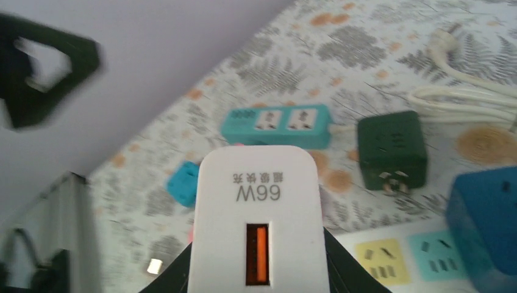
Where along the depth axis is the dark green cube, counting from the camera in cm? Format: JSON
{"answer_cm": 23.0}
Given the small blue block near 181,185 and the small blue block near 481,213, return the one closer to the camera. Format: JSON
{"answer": "small blue block near 481,213"}
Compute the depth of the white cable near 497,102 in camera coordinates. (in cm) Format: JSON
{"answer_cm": 23.7}
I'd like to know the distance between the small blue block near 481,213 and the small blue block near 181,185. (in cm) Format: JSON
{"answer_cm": 33.4}
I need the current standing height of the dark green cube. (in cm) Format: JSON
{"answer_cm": 5.8}
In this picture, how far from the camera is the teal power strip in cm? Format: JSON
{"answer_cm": 32.2}
